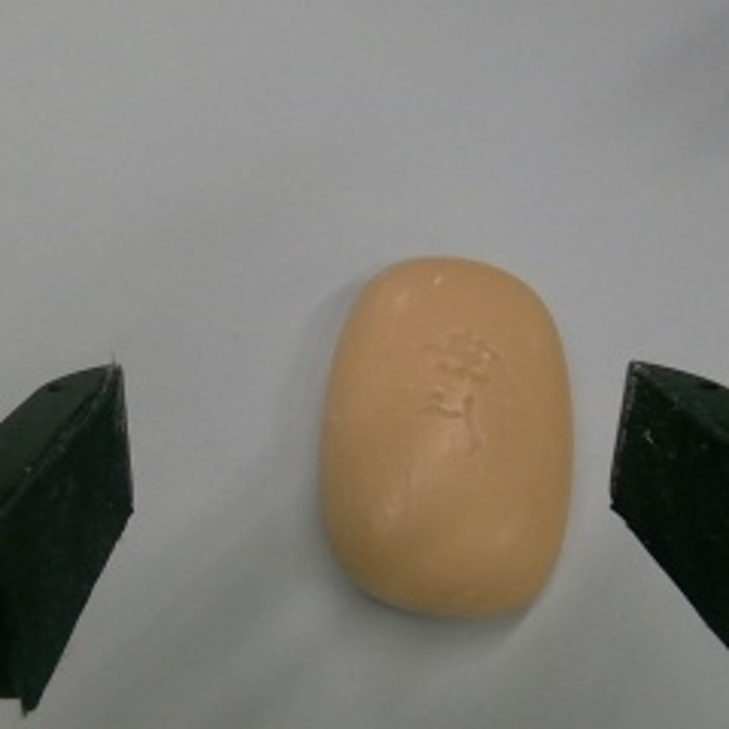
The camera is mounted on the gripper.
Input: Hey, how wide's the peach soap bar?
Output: 0.057 m or so.
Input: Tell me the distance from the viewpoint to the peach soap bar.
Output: The depth is 0.141 m.
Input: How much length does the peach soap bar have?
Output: 0.086 m.
